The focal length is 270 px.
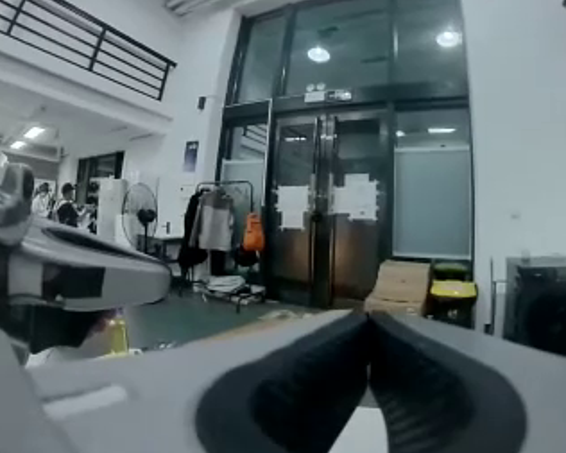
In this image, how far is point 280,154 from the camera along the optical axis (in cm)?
362.1

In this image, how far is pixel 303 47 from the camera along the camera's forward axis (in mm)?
3499

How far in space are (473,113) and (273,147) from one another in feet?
8.435

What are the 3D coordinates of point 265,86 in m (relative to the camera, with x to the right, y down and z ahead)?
(-0.345, -2.058, 3.806)

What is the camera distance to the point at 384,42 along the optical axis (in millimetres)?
2808

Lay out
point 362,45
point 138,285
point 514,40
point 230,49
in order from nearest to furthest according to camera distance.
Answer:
point 138,285
point 514,40
point 362,45
point 230,49

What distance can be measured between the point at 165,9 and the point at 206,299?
4.808 m

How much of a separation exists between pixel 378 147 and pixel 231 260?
2682 millimetres

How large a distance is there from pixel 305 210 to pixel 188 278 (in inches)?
79.23

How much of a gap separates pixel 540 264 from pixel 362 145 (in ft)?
7.442

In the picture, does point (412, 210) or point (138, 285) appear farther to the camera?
point (412, 210)

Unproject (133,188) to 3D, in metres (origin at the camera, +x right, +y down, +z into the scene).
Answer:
(-2.313, -0.506, 4.151)

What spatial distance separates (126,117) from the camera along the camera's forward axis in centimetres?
382.2

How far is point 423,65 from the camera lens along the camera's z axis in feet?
8.322

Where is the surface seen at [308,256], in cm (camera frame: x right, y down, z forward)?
(31.3, 38.3, 341.3)

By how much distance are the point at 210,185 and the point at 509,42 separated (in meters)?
4.207

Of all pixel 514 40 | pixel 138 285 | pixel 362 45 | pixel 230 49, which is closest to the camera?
pixel 138 285

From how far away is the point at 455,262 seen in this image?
2508 millimetres

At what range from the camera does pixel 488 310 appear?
2.068m

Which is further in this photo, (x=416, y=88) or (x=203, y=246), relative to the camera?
(x=203, y=246)

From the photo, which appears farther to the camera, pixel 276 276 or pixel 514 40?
pixel 276 276

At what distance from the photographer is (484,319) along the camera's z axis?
208.9cm

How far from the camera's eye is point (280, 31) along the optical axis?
3.697m
